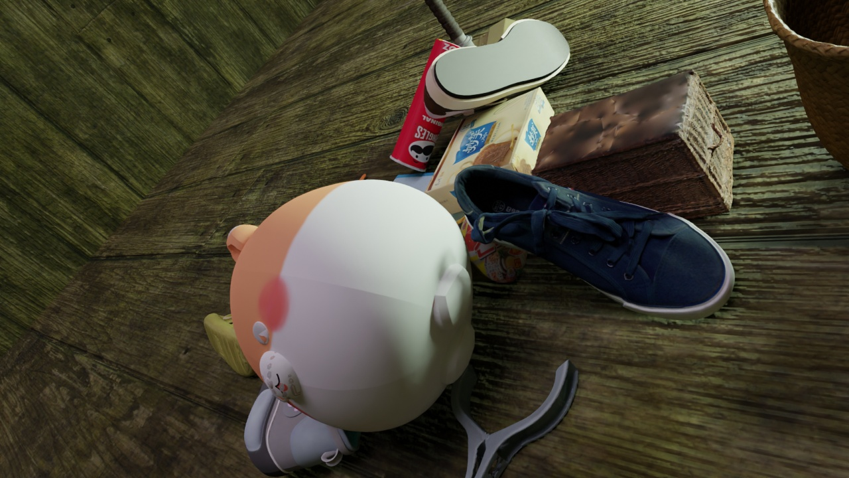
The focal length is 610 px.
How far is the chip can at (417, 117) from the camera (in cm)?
107.4
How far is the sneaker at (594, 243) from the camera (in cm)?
59.8
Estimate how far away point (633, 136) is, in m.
0.627
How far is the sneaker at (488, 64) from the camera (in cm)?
102.7
